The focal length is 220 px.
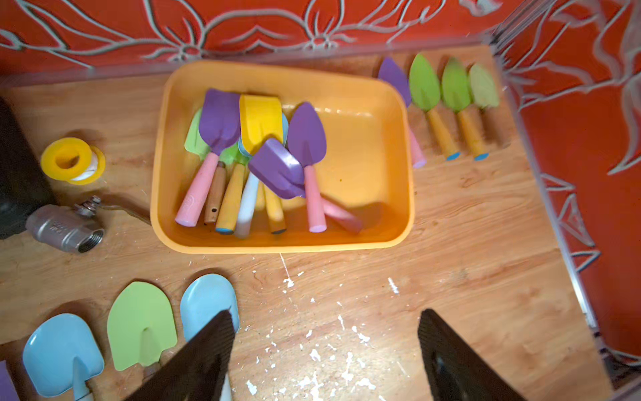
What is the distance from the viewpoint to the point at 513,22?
521mm

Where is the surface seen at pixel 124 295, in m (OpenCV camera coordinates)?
(-0.274, 0.130, 0.307)

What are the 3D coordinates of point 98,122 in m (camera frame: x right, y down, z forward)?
(-0.345, -0.101, 0.342)

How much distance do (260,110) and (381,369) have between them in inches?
16.69

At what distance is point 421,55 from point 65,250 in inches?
25.79

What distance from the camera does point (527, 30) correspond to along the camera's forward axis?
52.1 centimetres

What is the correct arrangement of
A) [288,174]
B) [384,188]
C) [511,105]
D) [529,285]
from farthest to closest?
[511,105], [529,285], [384,188], [288,174]

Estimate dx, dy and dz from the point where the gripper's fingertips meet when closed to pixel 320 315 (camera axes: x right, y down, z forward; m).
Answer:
(-0.006, 0.130, 0.259)

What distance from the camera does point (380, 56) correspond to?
47.0 centimetres

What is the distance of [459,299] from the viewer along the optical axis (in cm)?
40.1

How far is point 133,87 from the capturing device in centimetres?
36.1

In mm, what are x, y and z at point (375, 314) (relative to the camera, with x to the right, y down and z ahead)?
(85, 186, 370)

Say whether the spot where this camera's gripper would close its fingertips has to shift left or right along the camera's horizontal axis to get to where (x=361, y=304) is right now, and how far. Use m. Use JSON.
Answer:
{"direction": "right", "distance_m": 0.061}

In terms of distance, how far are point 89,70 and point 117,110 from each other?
0.086m

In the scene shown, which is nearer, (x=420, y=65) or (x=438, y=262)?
(x=438, y=262)

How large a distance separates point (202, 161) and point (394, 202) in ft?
1.027

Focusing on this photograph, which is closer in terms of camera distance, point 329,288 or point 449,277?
point 329,288

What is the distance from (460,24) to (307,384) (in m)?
0.725

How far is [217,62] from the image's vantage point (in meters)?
0.316

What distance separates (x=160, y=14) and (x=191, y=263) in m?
0.341

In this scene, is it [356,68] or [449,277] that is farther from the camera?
[356,68]

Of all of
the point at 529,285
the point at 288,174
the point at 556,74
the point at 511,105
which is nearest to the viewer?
the point at 288,174

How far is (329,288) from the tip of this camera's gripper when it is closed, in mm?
284

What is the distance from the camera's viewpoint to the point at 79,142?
12.23 inches

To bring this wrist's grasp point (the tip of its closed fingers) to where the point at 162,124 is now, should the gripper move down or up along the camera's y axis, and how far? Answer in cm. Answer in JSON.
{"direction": "up", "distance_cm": 13.5}

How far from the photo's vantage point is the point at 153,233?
1.084ft

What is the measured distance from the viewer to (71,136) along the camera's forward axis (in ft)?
1.087
